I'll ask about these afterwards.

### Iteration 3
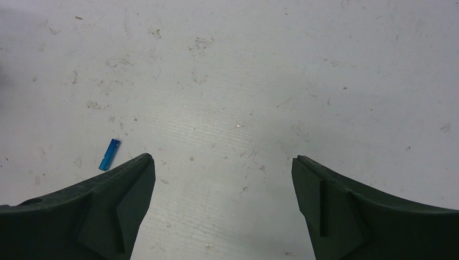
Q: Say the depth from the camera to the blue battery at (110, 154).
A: about 30.3 cm
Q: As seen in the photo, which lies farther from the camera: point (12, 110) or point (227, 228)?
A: point (12, 110)
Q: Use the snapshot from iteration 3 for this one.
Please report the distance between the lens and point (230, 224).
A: about 28.7 cm

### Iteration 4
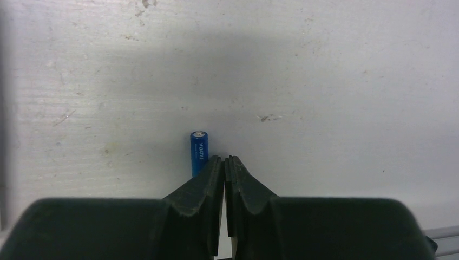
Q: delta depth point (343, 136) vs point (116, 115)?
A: about 4.1 cm
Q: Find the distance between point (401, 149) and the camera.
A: about 18.6 cm
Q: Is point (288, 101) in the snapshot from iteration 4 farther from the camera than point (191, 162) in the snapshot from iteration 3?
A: no
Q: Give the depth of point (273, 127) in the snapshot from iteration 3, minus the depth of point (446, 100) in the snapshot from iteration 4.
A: 12.6 cm
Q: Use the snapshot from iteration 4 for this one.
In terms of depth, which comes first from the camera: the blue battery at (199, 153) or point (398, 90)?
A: the blue battery at (199, 153)
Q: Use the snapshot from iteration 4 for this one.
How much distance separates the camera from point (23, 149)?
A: about 12.1 cm
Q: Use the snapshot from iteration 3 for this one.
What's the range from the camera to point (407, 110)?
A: about 29.7 cm
